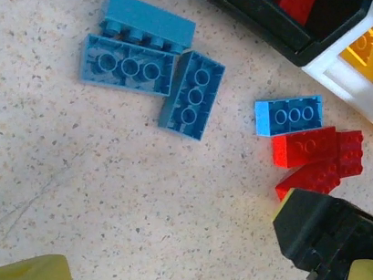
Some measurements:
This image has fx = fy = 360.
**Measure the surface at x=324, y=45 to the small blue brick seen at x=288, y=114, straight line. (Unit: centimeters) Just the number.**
6.5

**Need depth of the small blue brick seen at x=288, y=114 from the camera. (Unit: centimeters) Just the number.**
31.7

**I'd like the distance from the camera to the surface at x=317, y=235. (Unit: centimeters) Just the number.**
25.8

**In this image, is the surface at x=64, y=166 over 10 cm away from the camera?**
Yes

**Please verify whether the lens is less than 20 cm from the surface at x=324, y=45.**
No

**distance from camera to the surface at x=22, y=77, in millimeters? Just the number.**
246

